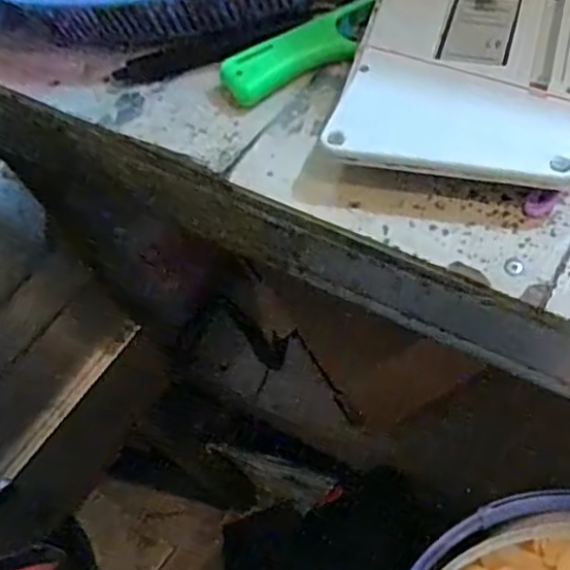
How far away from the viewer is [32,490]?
0.664m

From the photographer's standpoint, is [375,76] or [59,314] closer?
[375,76]

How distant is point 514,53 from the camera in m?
0.394

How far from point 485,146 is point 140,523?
0.918 meters

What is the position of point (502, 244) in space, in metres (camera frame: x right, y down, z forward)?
(0.124, -0.023, 0.349)

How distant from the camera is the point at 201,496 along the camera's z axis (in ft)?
3.595

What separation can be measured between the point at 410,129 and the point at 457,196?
47 mm

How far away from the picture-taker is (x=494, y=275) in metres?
0.339

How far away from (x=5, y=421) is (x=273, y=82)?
368mm

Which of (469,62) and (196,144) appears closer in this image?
(469,62)

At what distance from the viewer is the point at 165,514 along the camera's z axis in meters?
1.078

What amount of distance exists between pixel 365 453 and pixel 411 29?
561 millimetres

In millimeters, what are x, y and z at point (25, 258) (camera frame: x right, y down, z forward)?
(-193, -16, 553)

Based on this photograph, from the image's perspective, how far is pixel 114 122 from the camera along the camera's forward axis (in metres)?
0.476

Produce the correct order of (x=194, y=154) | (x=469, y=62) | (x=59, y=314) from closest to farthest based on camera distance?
(x=469, y=62), (x=194, y=154), (x=59, y=314)

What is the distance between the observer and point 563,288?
32.4 cm

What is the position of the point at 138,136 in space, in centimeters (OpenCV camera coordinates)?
(-9.0, -9.5, 46.7)

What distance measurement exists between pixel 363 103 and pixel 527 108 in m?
0.096

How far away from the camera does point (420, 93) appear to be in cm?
38.7

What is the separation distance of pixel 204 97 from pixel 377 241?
17.8 centimetres

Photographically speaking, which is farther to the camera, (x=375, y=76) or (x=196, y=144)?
(x=196, y=144)

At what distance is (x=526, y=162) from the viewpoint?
0.344 metres

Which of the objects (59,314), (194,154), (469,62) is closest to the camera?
(469,62)
